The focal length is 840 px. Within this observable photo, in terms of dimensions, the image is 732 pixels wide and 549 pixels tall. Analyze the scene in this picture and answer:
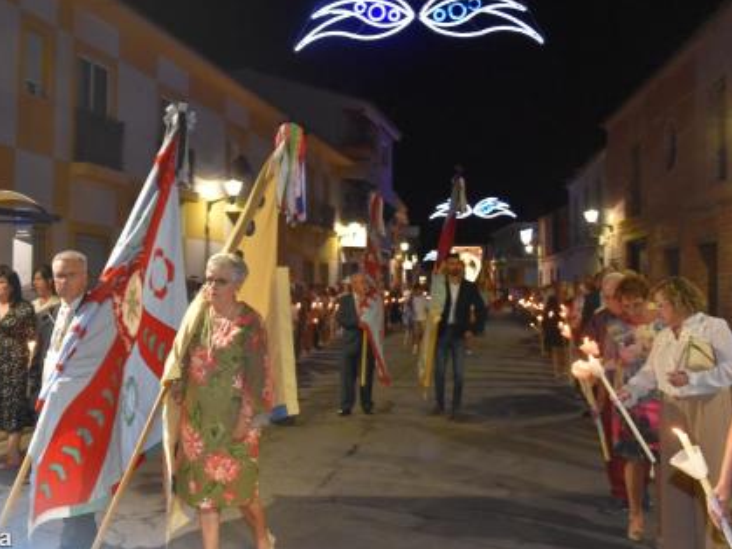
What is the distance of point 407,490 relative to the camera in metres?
6.78

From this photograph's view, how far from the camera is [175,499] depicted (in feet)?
15.8

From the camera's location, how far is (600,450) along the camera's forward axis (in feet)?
28.5

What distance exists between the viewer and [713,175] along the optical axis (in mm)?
19172

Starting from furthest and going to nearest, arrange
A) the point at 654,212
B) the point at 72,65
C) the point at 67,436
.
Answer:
the point at 654,212
the point at 72,65
the point at 67,436

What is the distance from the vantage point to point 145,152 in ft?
61.0

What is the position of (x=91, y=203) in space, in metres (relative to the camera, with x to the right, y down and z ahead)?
(-5.42, -1.40, 16.31)

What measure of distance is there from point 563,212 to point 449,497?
4229cm

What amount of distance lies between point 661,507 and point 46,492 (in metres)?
3.55

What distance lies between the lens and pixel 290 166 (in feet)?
19.6

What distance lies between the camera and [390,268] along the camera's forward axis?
167 ft

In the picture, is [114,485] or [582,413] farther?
[582,413]

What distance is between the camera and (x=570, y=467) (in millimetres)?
7802

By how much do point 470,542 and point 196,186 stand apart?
16917 mm

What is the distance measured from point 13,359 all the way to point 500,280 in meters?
63.4

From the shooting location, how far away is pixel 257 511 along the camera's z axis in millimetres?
4816

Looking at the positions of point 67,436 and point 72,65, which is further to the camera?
point 72,65

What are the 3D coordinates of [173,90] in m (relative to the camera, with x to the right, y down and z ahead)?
(-4.65, -4.46, 20.07)

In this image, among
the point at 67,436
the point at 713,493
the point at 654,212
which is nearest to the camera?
the point at 713,493

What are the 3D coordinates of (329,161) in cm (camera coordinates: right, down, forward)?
(-170, -518, 3861)

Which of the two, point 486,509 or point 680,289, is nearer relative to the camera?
point 680,289

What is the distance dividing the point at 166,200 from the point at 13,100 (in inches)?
398

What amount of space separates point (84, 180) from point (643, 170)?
16.7 meters
